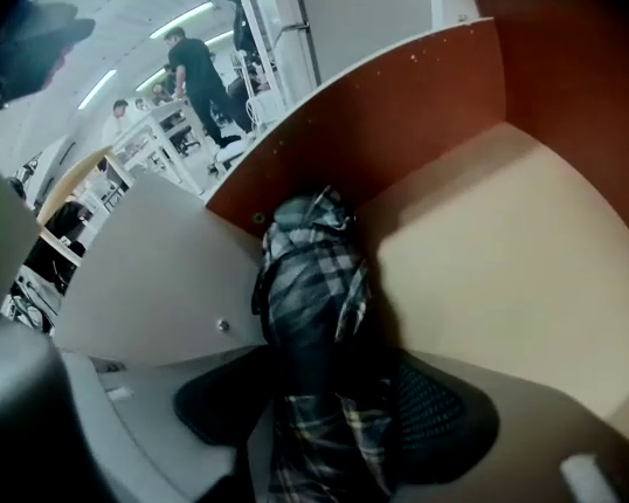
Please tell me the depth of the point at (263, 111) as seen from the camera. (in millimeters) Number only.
1471
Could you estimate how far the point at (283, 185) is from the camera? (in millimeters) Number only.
123
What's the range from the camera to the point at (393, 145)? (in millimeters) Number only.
107
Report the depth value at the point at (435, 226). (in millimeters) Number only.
105
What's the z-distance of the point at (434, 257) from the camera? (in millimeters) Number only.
101
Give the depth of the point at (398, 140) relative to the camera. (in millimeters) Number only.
104
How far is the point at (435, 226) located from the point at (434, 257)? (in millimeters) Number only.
23
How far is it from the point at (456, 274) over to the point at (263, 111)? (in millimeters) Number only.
2043
